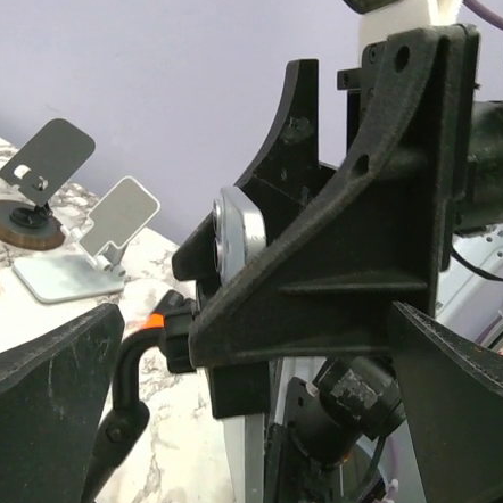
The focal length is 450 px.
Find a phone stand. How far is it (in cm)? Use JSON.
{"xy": [109, 233], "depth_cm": 48.5}
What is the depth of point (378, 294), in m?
0.150
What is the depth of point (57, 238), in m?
0.537
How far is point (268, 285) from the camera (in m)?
0.143
